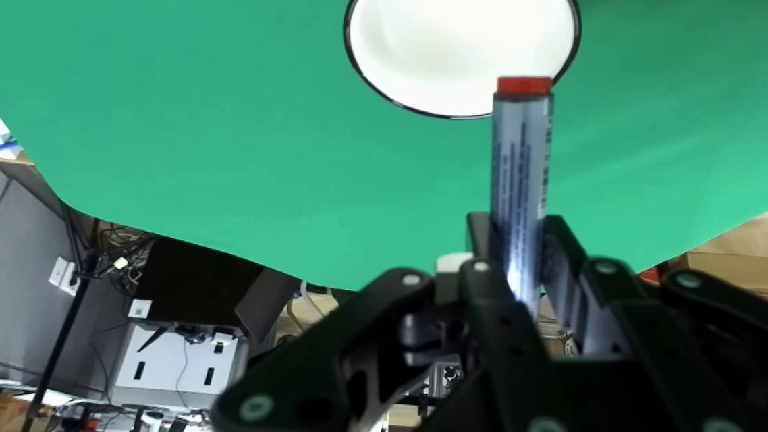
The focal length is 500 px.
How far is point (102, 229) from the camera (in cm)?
226.1
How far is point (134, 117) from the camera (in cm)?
40.1
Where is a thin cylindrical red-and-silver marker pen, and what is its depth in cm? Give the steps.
Position in the image: (522, 161)
Edge pixels: (490, 196), (546, 199)
Size in pixels = sqrt((546 - 490)^2 + (199 - 196)^2) = 56 px
Actual size ≈ 1.7 cm
Distance = focal length * actual size / size in pixels = 500 * 1.7 / 56 = 15.2 cm
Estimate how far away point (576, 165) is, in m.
0.42
